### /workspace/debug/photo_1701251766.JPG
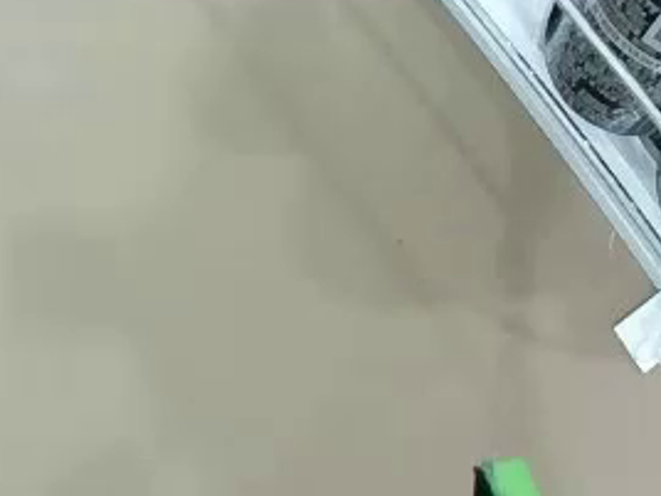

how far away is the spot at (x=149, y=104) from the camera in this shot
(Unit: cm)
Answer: 27.2
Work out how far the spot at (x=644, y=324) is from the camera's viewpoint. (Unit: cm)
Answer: 25.6
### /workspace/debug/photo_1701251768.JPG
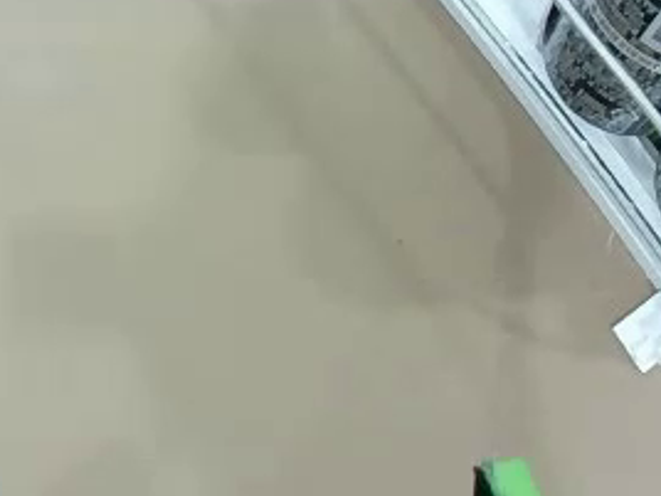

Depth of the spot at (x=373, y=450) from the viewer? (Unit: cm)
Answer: 25.8
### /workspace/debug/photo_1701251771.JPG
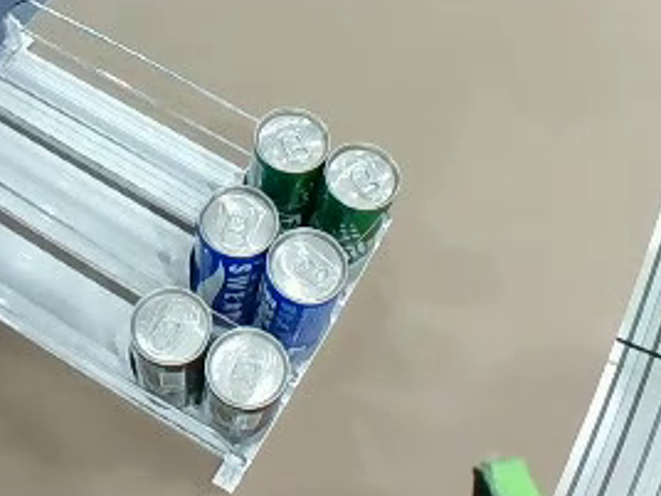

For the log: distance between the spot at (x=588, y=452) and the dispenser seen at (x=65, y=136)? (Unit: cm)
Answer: 56.6
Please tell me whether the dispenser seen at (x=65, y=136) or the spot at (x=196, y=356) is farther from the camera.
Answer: dispenser seen at (x=65, y=136)
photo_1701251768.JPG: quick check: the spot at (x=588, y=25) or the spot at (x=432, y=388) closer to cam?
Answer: spot at (x=588, y=25)
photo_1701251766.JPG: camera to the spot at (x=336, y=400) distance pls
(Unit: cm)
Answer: 26.0
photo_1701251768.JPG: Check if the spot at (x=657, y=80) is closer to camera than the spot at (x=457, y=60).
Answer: Yes.
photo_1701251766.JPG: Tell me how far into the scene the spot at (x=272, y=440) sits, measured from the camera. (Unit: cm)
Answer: 25.9
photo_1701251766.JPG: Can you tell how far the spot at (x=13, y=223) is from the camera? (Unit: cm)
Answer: 26.8
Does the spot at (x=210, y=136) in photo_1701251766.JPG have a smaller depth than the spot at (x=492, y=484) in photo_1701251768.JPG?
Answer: No.
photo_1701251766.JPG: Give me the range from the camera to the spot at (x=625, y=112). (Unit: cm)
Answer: 23.3
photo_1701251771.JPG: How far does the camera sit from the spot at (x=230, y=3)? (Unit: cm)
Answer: 80.7
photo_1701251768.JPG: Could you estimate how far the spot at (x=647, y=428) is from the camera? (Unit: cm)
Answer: 25.8
